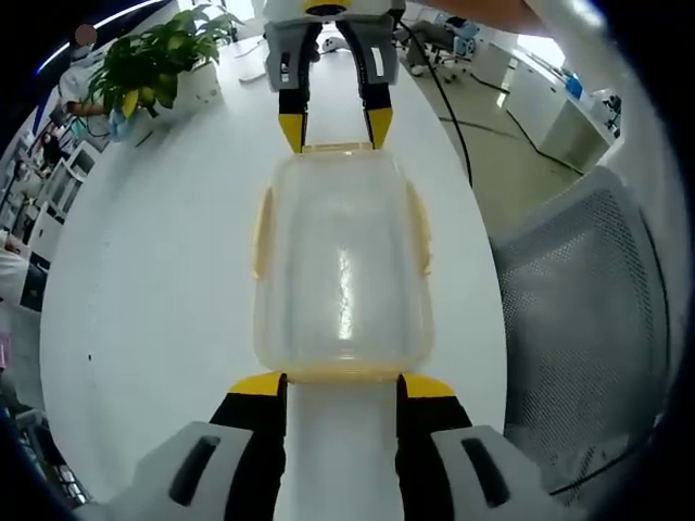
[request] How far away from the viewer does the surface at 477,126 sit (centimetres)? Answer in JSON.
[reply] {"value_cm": 149.0}
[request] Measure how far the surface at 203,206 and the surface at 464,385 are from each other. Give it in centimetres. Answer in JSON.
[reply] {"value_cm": 35.8}
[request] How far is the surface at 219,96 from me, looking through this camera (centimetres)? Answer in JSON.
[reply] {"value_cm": 37.3}
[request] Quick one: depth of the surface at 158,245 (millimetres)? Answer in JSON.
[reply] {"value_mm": 236}
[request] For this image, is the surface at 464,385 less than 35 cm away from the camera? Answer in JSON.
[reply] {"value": true}
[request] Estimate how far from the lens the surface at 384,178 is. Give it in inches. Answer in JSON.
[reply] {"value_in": 8.6}
